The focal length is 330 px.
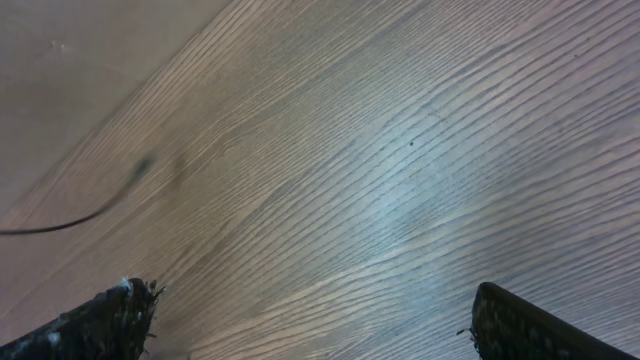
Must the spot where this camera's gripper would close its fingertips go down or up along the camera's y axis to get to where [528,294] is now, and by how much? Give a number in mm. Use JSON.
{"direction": "down", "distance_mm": 71}

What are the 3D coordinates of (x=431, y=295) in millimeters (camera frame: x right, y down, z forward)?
(115, 117, 324)

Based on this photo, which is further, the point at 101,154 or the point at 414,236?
the point at 101,154

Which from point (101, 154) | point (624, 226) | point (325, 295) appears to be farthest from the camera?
point (101, 154)

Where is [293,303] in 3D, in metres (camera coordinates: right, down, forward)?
(-0.028, 0.147, 0.380)

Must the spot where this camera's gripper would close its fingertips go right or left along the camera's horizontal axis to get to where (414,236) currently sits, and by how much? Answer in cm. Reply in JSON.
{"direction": "right", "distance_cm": 10.0}

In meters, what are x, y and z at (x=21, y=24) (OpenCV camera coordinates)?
(-0.316, -0.165, 0.345)

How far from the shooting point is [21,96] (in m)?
0.418

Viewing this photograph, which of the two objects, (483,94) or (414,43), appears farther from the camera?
(414,43)

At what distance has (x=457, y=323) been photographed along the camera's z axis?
1.030 feet

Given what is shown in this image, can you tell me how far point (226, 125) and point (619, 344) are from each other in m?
0.453

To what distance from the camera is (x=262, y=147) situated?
0.404 metres

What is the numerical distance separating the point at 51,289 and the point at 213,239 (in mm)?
360

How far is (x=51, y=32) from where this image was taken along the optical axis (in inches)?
14.36

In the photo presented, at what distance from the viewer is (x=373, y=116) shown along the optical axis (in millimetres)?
354

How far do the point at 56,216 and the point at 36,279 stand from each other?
0.405 ft

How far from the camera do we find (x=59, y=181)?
555 mm

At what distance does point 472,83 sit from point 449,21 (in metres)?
0.070

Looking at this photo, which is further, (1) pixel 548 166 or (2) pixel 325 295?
(2) pixel 325 295

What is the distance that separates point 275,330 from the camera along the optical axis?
387 mm

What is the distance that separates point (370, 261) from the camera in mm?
349

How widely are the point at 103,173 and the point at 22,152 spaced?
126 mm

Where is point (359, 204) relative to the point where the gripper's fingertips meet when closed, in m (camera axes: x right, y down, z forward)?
(0.046, -0.007, 0.261)

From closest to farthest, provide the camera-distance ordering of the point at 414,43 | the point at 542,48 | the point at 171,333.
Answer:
the point at 542,48, the point at 414,43, the point at 171,333

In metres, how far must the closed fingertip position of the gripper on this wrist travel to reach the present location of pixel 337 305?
0.287

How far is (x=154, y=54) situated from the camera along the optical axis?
45.4cm

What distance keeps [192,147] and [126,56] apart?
0.493 feet
